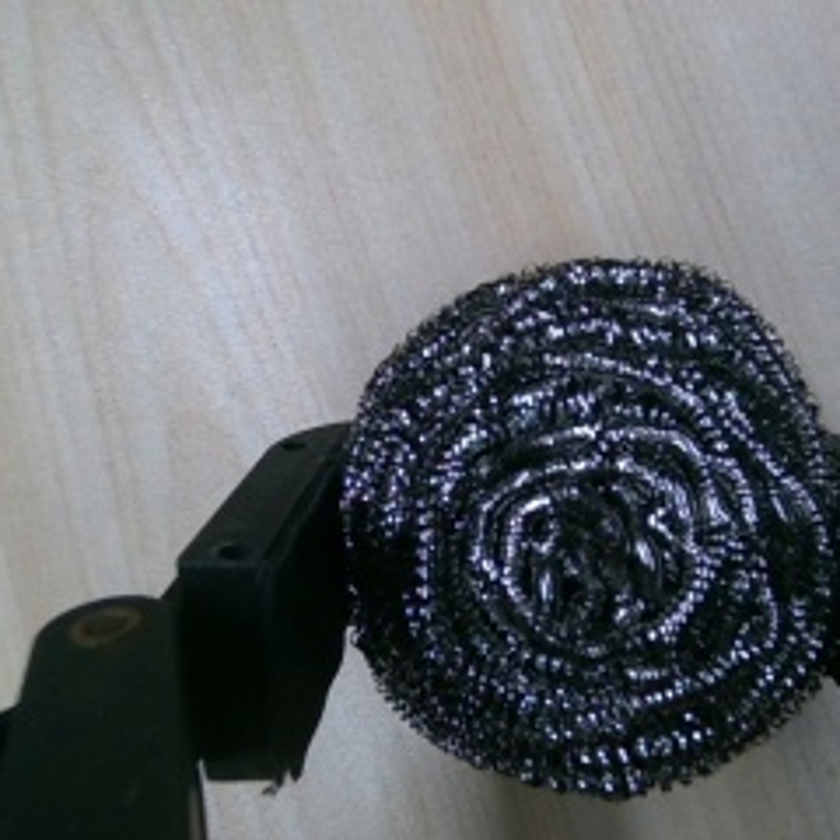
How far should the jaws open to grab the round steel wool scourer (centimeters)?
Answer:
Around 4.4 centimetres
